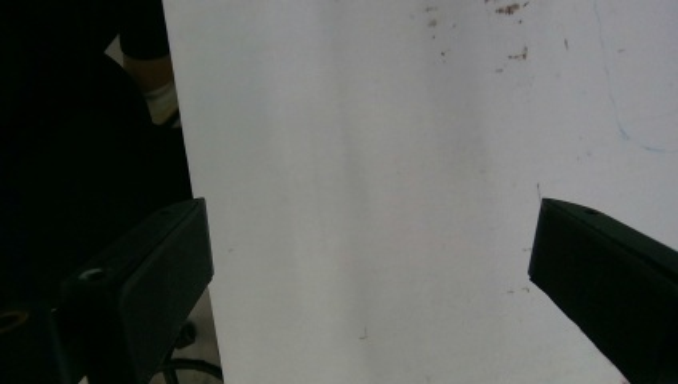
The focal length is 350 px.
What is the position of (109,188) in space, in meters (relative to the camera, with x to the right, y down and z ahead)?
(-0.245, -0.004, 0.370)

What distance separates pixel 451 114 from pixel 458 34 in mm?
56

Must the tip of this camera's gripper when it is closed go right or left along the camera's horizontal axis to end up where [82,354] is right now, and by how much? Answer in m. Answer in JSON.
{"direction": "left", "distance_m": 0.051}

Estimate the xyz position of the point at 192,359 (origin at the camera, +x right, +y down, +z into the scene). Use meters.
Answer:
(-0.372, 0.428, 0.881)

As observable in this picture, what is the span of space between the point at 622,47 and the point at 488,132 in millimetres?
112

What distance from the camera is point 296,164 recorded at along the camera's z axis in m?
0.24

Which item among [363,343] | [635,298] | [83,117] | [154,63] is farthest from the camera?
[154,63]

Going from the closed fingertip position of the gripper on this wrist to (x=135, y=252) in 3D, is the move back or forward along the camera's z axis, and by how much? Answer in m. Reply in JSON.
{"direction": "back", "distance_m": 0.045}

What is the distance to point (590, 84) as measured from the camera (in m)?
0.24

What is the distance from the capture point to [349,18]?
242 millimetres

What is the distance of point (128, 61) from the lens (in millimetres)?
588

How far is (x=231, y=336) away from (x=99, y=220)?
221 mm

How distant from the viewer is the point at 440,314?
0.24m

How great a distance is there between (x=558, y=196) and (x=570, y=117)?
0.06 metres

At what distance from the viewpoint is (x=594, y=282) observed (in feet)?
0.25

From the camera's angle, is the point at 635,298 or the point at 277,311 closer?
the point at 635,298

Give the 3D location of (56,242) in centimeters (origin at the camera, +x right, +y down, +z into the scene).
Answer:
(-27.8, 5.0, 34.0)

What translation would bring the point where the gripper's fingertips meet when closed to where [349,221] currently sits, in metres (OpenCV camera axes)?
(-0.001, 0.014, 0.130)

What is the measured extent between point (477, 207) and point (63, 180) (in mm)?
396

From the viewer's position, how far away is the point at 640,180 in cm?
24.2

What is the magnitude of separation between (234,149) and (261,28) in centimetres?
8.7

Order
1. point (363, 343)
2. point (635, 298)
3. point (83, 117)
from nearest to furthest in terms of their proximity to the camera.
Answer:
point (635, 298) → point (363, 343) → point (83, 117)

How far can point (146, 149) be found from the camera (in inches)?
15.89

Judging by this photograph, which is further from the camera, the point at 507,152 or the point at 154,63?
the point at 154,63

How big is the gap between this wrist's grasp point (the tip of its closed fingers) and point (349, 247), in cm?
13.3

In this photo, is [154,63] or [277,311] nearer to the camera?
[277,311]

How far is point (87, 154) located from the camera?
375mm
